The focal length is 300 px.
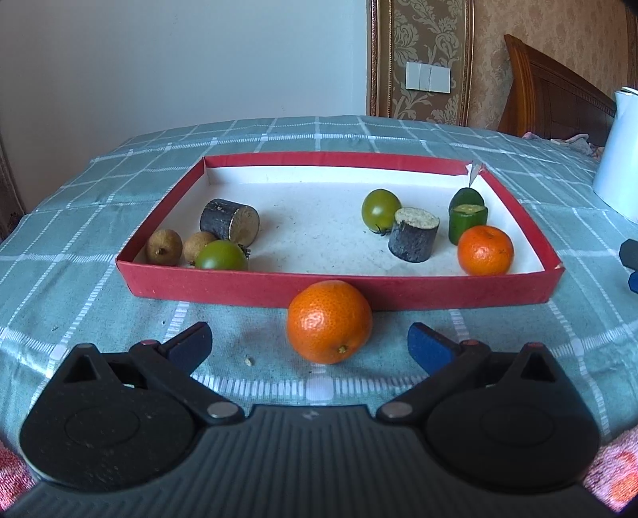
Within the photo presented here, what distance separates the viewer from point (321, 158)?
308 millimetres

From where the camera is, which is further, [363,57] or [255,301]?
[363,57]

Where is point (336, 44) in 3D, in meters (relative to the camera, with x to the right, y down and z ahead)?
(0.075, -0.590, 0.691)

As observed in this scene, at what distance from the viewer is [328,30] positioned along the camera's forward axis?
2.168ft

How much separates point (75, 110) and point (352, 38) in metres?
0.845

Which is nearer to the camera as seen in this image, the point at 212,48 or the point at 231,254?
the point at 231,254

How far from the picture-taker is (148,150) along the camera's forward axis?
1.547 ft

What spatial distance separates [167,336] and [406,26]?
0.933 meters

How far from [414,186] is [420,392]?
280 millimetres

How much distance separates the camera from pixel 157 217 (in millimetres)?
222

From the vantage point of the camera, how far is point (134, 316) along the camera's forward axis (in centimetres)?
17.3

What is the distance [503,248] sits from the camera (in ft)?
0.582

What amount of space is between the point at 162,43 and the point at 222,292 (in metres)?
0.803

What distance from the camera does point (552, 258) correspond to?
169 mm

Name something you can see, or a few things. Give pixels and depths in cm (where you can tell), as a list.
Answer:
- orange (485,250): 18.0 cm
- wooden headboard (558,92)
- red shallow box (255,288): 16.7 cm

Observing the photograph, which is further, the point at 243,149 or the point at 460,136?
the point at 460,136

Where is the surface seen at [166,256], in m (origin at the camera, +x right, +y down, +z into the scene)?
(-0.103, 0.003, 0.196)

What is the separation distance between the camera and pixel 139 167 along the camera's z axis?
1.334 feet
